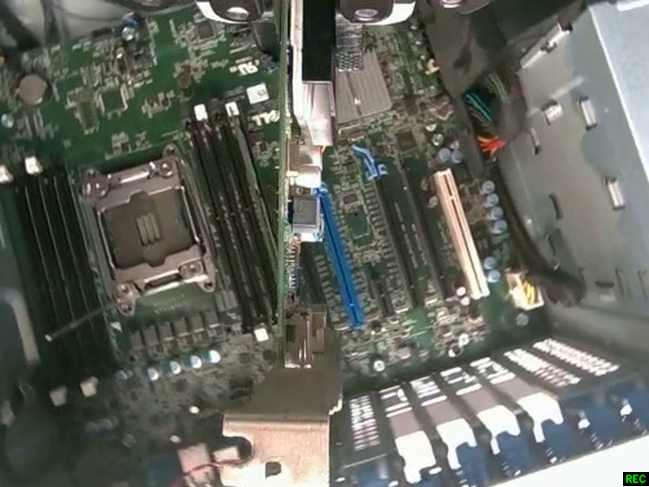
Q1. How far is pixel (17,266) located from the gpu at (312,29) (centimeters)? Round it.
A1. 31 cm

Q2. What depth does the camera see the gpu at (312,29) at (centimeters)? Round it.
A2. 12 cm

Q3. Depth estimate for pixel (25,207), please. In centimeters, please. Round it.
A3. 34 cm

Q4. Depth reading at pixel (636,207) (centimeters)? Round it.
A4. 21 cm

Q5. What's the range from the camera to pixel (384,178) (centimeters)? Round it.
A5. 34 cm

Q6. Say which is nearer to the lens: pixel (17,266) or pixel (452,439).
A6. Pixel (452,439)

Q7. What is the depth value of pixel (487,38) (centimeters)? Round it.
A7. 24 cm

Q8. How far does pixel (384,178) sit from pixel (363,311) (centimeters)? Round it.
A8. 9 cm

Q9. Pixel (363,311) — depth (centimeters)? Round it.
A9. 33 cm

